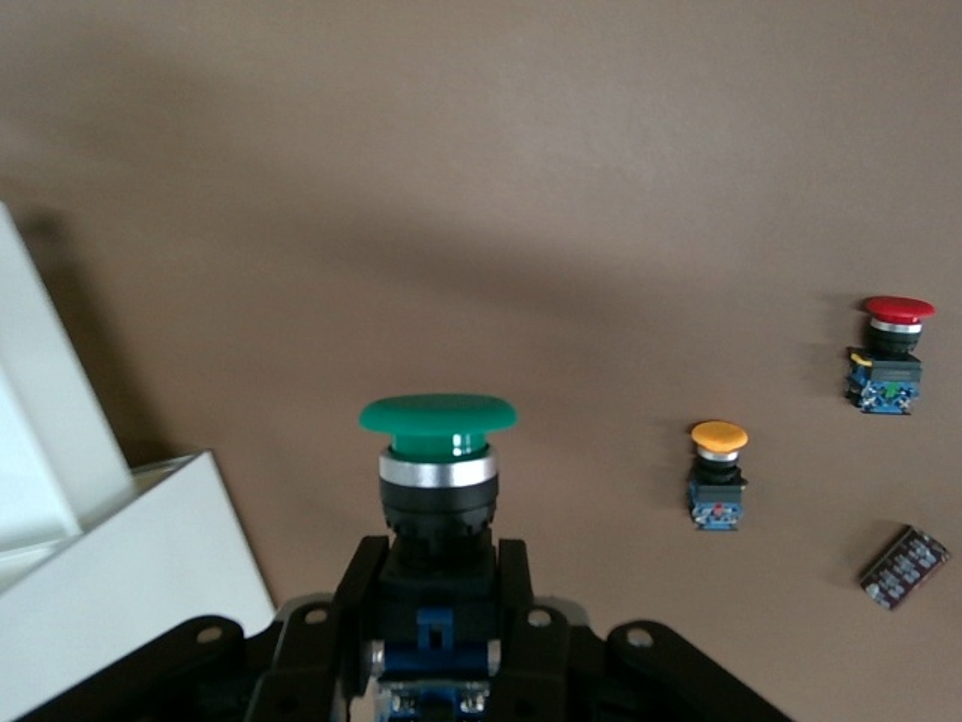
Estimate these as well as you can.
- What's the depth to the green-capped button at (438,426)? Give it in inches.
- 6.3 in
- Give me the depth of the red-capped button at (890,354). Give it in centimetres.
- 39.7 cm
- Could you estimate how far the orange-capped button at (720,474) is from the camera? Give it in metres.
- 0.434 m
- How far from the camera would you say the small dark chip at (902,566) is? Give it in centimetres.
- 44.0 cm
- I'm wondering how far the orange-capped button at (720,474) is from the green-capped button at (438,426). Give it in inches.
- 13.4 in
